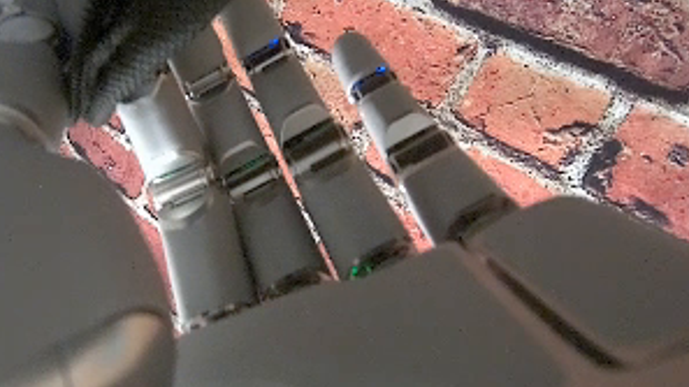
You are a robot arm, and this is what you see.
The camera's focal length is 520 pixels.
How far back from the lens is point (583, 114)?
0.401 m
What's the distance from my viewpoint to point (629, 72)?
0.389 m
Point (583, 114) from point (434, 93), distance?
0.102 m
